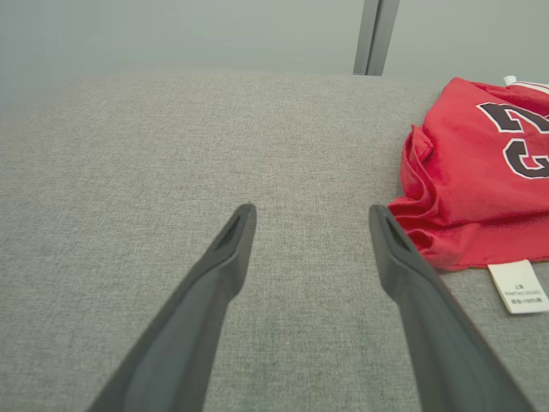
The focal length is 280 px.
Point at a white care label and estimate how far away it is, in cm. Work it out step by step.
Location: (525, 298)
Edges: (507, 263), (532, 312)
Size in pixels = sqrt((532 - 507)^2 + (312 - 263)^2) = 55 px
Actual size ≈ 3.0 cm
Depth = focal length * actual size / size in pixels = 280 * 3.0 / 55 = 15.3 cm
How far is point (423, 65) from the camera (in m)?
0.693
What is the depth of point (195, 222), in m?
0.185
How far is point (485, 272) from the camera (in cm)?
17.2
